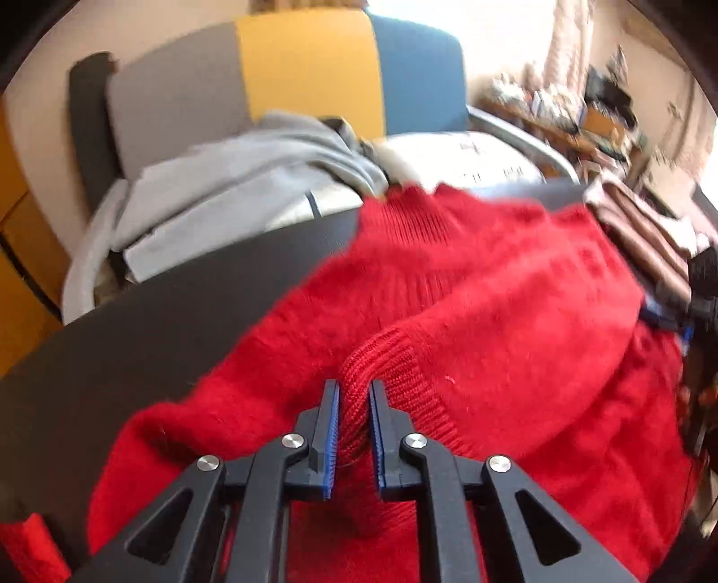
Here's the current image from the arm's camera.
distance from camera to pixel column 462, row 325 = 0.164 metres
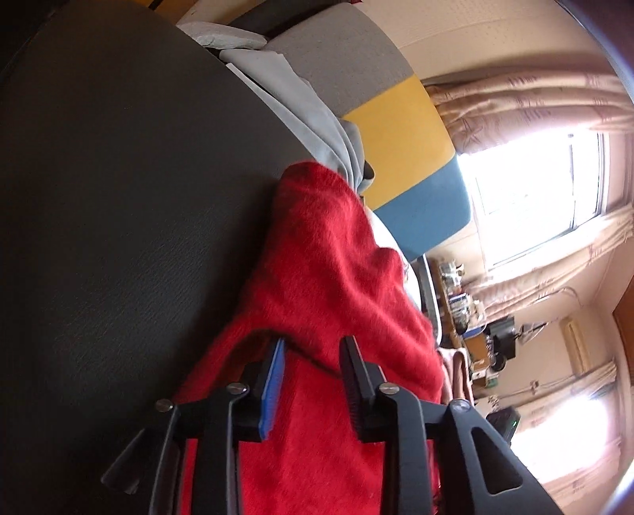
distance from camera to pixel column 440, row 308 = 1.315 metres
